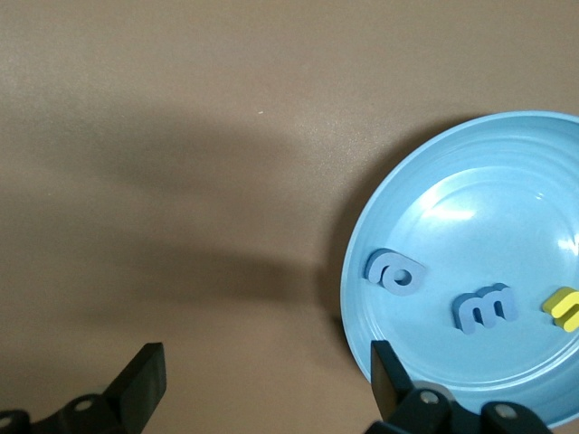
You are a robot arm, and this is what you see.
To spot the yellow n-shaped letter at pixel (562, 305) near the end of an edge-to-edge sweep of the photo, should the sweep begin at the right or left edge?

Left

Suppose the lens faces north horizontally: is the blue plate at pixel (479, 205) more to the east or west of the image centre?

East

Suppose a sheet of paper hides the photo's left half. Would most of the blue plate at pixel (479, 205) be hidden?

No

